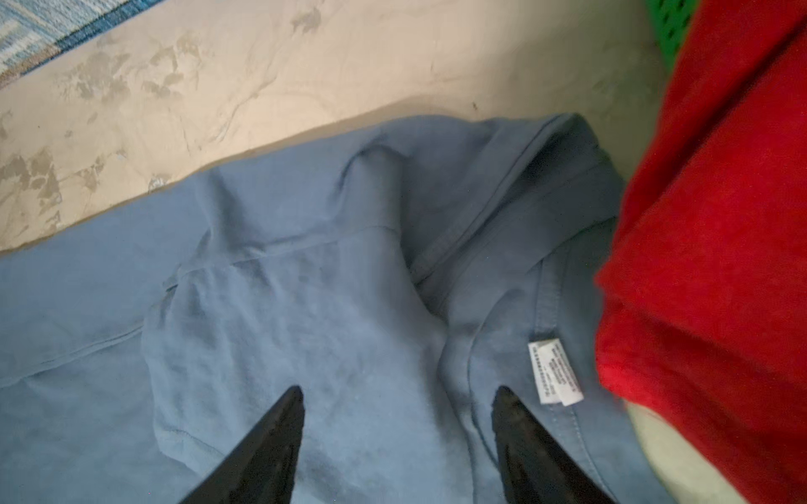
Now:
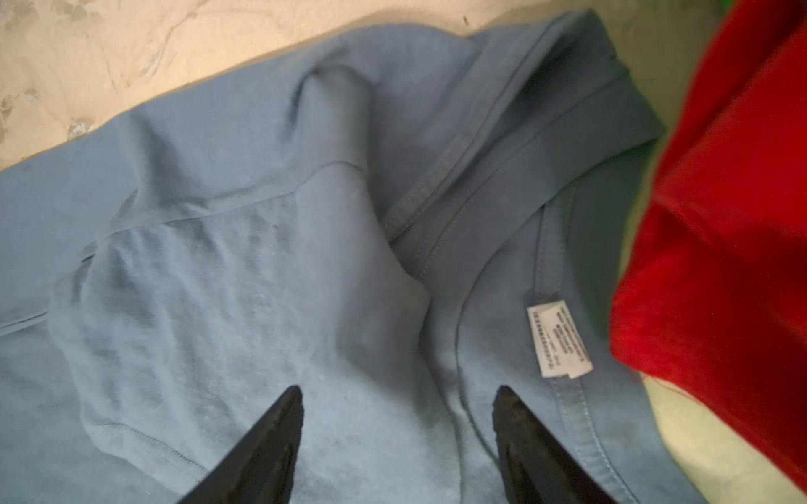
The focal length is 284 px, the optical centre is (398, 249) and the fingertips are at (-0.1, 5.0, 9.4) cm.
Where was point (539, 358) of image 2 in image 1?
[537, 387]
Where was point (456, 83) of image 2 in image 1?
[470, 160]
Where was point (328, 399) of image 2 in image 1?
[362, 417]
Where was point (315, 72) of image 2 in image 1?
[361, 154]
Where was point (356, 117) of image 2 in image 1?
[392, 188]
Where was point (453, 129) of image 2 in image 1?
[468, 198]
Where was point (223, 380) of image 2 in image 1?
[271, 397]
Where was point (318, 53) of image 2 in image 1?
[363, 139]
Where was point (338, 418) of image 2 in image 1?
[369, 433]
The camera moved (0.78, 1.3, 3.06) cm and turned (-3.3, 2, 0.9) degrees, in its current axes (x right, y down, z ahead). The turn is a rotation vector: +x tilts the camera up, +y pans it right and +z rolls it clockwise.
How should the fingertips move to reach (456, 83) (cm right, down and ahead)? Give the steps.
In image 1: (470, 160)
Lens distortion: small
Without the rotation = (470, 160) rotated by (3.3, -2, -0.9) degrees = (459, 141)
Shift in y = 141 - 83 = 58 px
Pixels from centre = 141 - 249 = -108 px
Depth = (focal length * move down - pixels from centre * move ahead) / shift = (284 * 1.3 - (-108) * 3.06) / 58 = (369.2 - (-330.48)) / 58 = 699.68 / 58 = 12.1 cm
Right of the camera: about 2.5 cm
Down from the camera: about -6.6 cm
Offset = (right, down, depth) - fingertips = (2.5, -6.6, 12.1) - (-0.1, 5.0, 9.4) = (2.6, -11.6, 2.7) cm
Would closing now pinch that exact spot? no
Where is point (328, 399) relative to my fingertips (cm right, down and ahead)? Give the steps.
In image 1: (362, 417)
Lens distortion: small
Without the rotation = (362, 417) rotated by (3.3, -2, -0.9) degrees = (356, 397)
Shift in x = 356 - 328 = 28 px
Pixels from centre = 356 - 398 = -42 px
Depth = (focal length * move right - pixels from centre * move ahead) / shift = (284 * 0.78 - (-42) * 3.06) / 28 = (221.52 - (-128.52)) / 28 = 350.04 / 28 = 12.5 cm
Right of the camera: about -3.1 cm
Down from the camera: about 6.2 cm
Offset = (right, down, depth) - fingertips = (-3.1, 6.2, 12.5) - (-0.1, 5.0, 9.4) = (-3.0, 1.2, 3.1) cm
Would closing now pinch that exact spot? no
